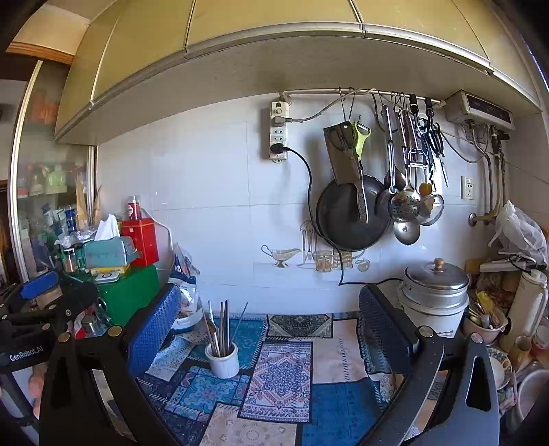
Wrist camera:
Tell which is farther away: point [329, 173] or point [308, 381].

Point [329, 173]

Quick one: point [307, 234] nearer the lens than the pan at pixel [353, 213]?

No

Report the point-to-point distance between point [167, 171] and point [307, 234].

586 millimetres

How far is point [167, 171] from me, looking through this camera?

752 millimetres

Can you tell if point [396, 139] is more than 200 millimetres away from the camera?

Yes

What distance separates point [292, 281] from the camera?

723 millimetres

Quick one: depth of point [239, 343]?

666 millimetres

